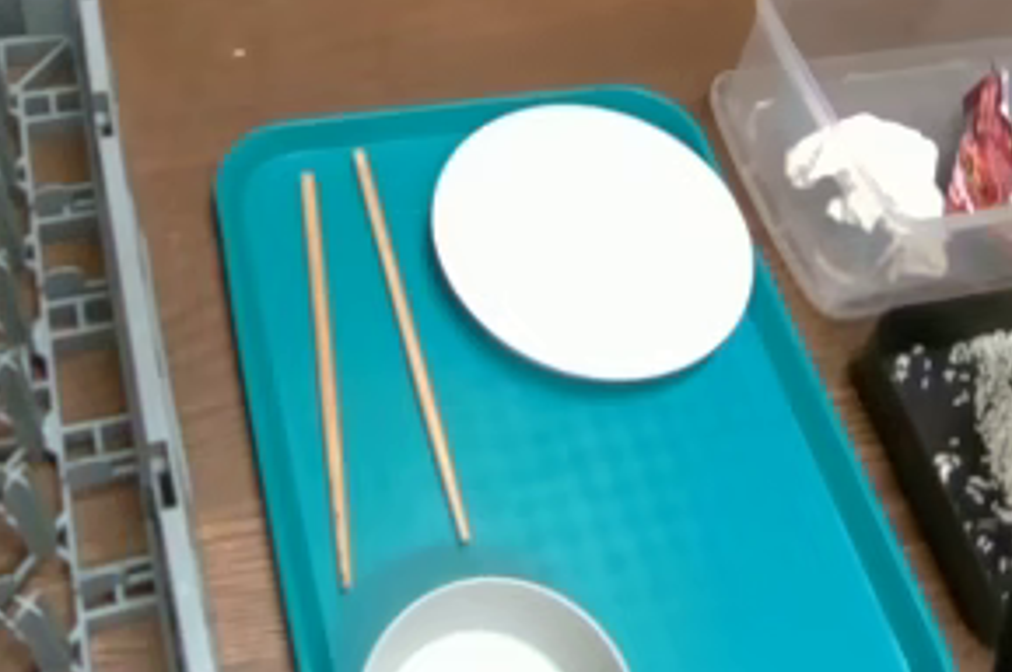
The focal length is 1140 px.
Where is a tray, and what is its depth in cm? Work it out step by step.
Pixel: (670, 495)
Edge pixels: (271, 517), (833, 413)
Span in the image = √((833 − 271)² + (517 − 413)²) = 572 px
Physical span ≈ 30.1 cm
Depth = focal length × physical span ÷ span in the image = 1140 × 30.1 ÷ 572 = 60.0 cm
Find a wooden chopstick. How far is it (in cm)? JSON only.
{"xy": [421, 372], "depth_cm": 60.1}
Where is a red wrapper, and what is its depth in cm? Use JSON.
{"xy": [989, 124], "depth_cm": 72.8}
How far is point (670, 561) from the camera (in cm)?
56.3
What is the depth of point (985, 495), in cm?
61.0
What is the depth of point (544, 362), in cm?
60.2
